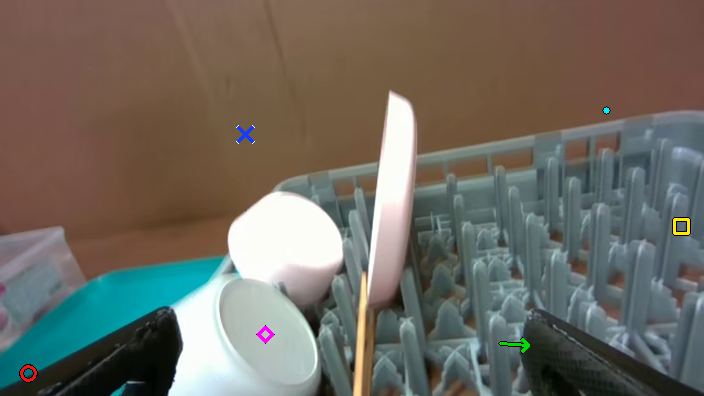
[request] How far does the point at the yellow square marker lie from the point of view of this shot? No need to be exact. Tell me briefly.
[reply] 275 mm from the camera.
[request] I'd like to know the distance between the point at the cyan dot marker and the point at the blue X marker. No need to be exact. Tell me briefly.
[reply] approx 571 mm
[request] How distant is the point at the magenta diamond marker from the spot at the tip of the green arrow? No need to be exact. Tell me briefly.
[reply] Somewhere around 173 mm.
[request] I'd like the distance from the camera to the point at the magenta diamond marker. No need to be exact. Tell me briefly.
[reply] 225 mm or so.
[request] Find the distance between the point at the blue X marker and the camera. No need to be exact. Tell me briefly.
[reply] 617 mm or so.
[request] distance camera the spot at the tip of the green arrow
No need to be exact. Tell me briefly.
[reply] It's about 92 mm away.
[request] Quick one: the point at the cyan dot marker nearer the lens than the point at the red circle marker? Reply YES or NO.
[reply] NO
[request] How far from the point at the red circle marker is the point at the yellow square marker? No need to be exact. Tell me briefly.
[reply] Around 657 mm.
